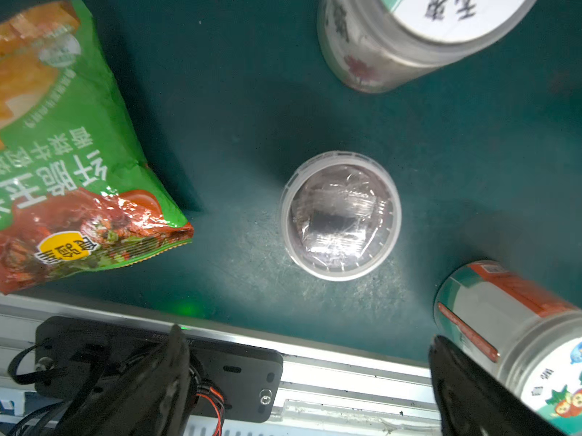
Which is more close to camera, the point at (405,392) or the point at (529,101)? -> the point at (529,101)
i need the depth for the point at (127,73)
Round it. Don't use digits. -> seven inches
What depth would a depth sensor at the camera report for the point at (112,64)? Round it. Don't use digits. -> seven inches
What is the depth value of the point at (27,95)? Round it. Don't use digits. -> five inches
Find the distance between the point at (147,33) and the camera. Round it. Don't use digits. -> six inches
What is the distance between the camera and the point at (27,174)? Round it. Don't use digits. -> six inches
